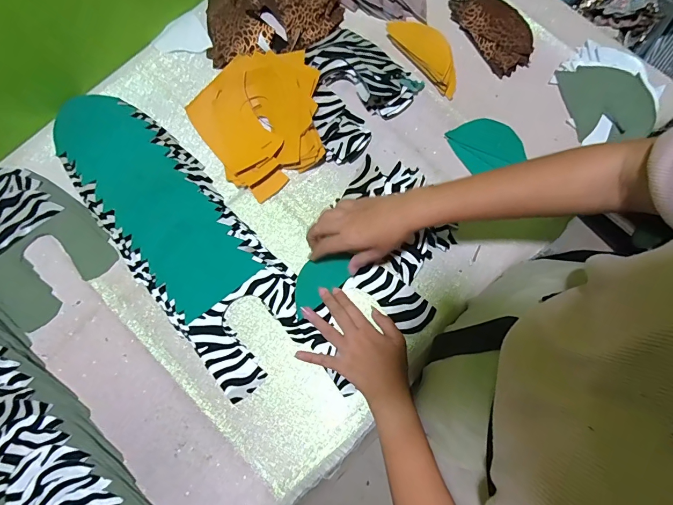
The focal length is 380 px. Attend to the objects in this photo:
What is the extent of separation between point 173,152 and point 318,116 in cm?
21.1

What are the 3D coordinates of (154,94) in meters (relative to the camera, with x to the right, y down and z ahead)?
(-0.269, -0.233, 0.554)

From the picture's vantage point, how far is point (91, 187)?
52.3 cm

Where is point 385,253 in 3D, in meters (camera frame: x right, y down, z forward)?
(0.057, 0.001, 0.440)

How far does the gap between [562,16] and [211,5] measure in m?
0.516

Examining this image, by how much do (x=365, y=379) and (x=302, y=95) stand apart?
366 millimetres

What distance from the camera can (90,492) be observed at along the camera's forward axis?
17.33 inches

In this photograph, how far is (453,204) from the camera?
38.6 centimetres

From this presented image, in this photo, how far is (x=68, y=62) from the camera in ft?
1.709

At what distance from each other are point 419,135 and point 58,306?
1.783ft

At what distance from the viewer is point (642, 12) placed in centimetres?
63.2

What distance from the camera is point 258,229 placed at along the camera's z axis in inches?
20.26

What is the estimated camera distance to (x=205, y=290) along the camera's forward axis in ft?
1.604

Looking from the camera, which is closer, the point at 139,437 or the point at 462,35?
the point at 139,437

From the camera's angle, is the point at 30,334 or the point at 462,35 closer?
the point at 30,334

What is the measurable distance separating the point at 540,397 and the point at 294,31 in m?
0.565

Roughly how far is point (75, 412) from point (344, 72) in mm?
566

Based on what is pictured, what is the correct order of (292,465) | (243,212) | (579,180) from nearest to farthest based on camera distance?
(579,180) < (292,465) < (243,212)

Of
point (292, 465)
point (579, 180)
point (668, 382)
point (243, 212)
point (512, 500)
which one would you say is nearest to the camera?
point (668, 382)

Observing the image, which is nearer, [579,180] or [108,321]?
[579,180]

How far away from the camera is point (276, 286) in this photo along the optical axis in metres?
0.490

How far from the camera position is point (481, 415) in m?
0.332

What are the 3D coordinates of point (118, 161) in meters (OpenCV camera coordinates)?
(-0.303, -0.126, 0.520)
